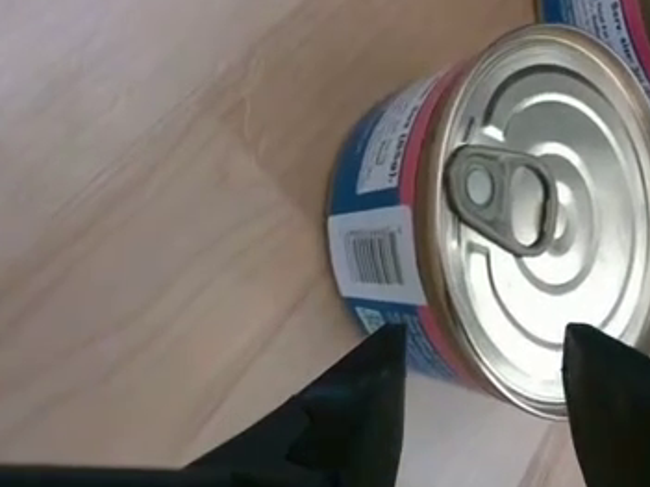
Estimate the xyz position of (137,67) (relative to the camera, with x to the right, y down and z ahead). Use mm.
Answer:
(-34, -32, 116)

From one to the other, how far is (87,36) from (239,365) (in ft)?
0.220

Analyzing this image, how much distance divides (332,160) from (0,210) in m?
0.064

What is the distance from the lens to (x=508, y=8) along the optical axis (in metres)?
0.171

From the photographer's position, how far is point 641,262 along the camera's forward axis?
0.441 ft

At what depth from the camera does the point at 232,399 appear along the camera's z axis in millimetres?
124

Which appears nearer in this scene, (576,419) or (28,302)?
(576,419)

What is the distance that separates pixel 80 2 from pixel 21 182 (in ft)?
0.109

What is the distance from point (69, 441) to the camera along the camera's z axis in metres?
0.109

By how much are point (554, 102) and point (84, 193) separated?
91 mm

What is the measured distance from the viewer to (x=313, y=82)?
5.34 inches

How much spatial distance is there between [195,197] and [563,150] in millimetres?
76

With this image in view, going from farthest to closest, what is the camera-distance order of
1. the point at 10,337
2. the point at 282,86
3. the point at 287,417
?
the point at 282,86
the point at 10,337
the point at 287,417

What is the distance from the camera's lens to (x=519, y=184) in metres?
0.112

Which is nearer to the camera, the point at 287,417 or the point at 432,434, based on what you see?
the point at 287,417

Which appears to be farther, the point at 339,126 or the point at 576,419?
the point at 339,126

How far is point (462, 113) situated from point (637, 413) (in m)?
0.062

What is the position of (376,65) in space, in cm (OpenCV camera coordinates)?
(1.3, -4.3, 14.5)

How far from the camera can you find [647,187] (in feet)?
0.450

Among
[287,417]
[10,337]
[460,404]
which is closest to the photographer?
[287,417]

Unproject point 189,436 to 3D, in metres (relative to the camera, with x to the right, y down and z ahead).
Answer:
(-0.025, 0.037, 0.119)

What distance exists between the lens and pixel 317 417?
0.068 meters

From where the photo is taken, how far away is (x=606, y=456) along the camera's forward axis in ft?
0.243
